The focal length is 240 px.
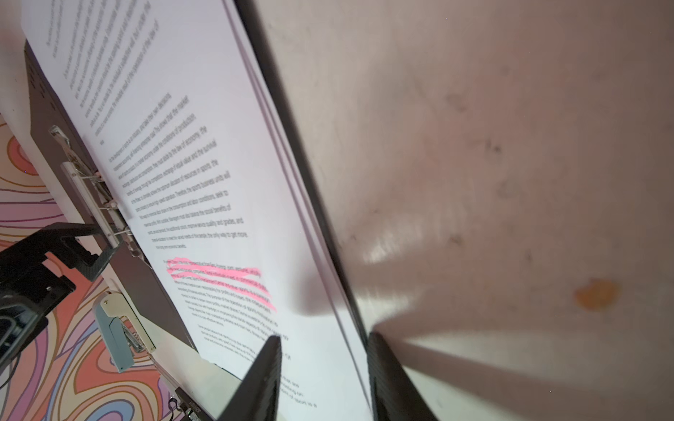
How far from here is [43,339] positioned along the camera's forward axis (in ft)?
1.653

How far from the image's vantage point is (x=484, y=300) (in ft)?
0.222

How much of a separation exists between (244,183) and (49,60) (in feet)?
0.666

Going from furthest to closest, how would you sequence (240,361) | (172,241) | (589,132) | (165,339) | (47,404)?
(47,404)
(165,339)
(240,361)
(172,241)
(589,132)

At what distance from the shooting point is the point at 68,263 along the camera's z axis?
241 millimetres

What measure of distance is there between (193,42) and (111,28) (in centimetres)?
6.0

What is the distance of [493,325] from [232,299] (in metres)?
0.137

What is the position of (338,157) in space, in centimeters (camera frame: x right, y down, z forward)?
(0.0, -1.5, 7.2)

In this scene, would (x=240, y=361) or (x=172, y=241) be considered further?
(x=240, y=361)

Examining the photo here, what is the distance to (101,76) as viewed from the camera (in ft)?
0.404

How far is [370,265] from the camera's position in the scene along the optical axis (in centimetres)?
8.4

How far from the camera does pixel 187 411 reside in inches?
18.81

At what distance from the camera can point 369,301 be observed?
0.091 meters

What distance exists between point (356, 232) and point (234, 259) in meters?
0.077

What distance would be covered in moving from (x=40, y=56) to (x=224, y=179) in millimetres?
211

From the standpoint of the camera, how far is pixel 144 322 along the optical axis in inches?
17.55

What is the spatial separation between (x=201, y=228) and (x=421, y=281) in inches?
4.53

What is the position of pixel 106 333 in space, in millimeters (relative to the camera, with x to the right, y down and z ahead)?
(-440, 219, 438)

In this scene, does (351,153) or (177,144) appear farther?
(177,144)

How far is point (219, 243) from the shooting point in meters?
0.126

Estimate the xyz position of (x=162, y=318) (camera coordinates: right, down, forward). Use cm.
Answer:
(-23.6, 13.7, 31.5)

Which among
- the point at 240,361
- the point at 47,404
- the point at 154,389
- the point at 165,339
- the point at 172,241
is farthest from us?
the point at 154,389

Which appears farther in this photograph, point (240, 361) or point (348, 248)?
point (240, 361)
